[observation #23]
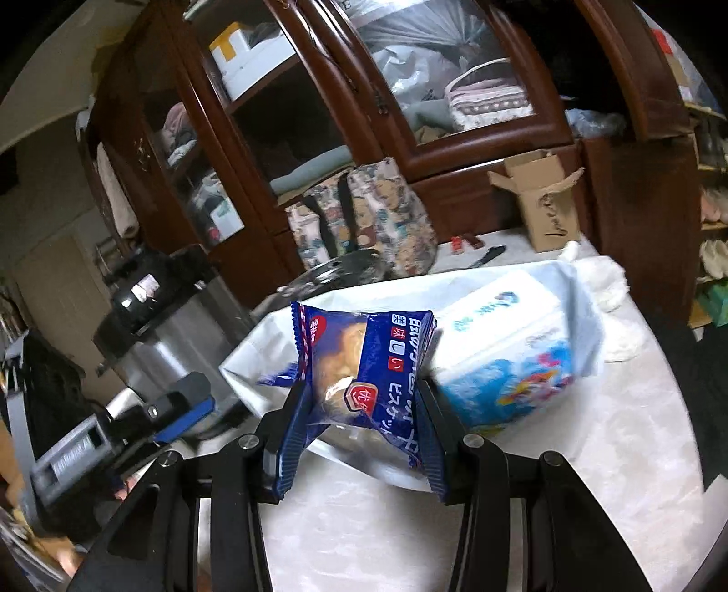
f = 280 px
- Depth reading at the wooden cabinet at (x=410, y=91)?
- About 43.7 centimetres.
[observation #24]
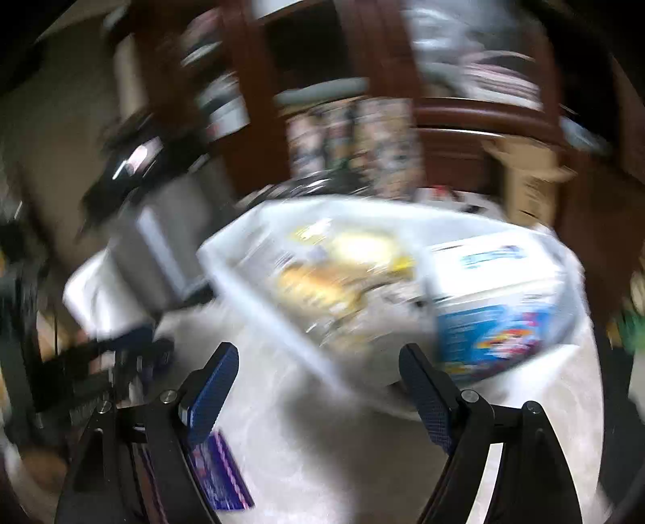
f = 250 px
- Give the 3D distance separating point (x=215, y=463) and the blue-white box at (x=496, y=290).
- About 23.4 centimetres.
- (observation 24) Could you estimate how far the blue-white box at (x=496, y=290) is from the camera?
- About 10.9 centimetres.
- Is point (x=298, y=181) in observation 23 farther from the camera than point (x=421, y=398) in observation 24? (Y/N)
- Y.
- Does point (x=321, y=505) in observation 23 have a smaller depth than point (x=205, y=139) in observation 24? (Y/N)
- Y.
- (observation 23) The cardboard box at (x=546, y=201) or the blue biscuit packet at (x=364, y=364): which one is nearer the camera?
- The blue biscuit packet.
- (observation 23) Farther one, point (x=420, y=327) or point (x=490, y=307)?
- Point (x=490, y=307).
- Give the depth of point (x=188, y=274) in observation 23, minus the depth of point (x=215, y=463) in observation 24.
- 15.0 centimetres.
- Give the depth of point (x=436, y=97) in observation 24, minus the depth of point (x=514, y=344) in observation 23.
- 23.8 centimetres.
